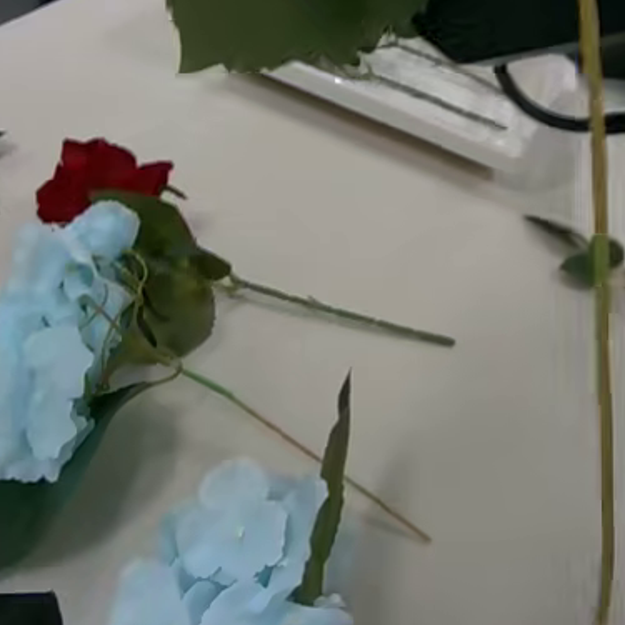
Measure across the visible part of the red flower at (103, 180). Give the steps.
Physical size: about 8.1 cm
Endpoints: (47, 180), (169, 180)
Size in pixels = 169 - 47 = 122 px
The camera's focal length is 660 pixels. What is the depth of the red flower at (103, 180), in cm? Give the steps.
Distance = focal length * physical size / size in pixels = 660 * 8.1 / 122 = 43.8 cm
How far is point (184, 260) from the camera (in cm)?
44.6
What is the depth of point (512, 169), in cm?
66.3
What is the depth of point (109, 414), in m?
0.339
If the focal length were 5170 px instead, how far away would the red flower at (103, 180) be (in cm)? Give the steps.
Distance = focal length * physical size / size in pixels = 5170 * 8.1 / 122 = 343.3 cm
